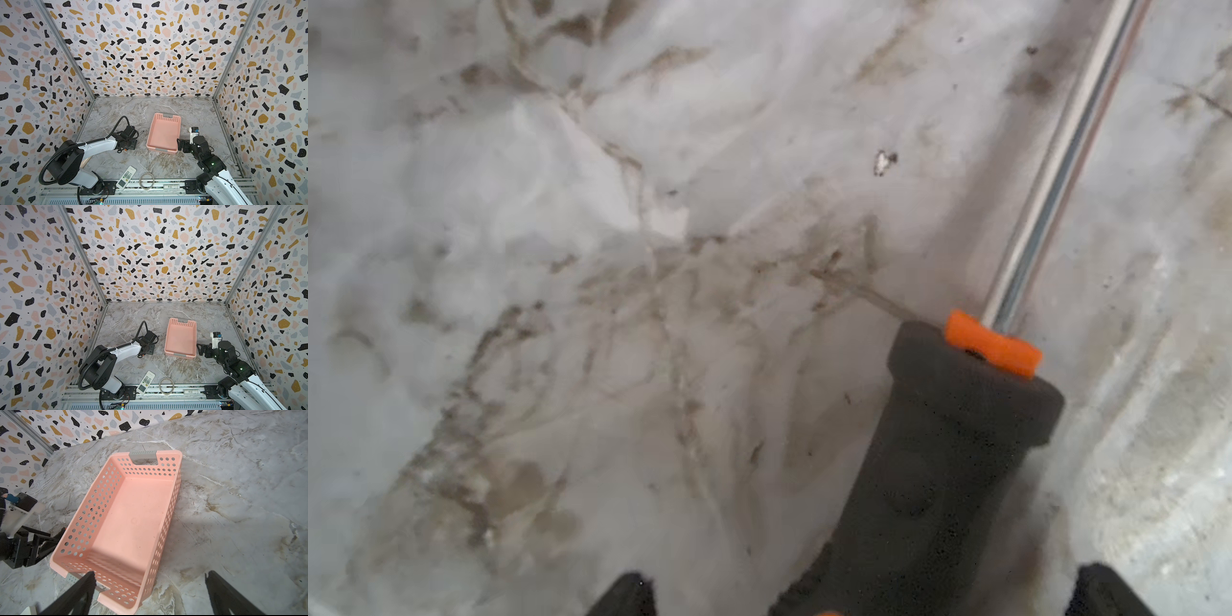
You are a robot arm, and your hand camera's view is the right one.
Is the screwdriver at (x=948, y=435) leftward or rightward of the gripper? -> right
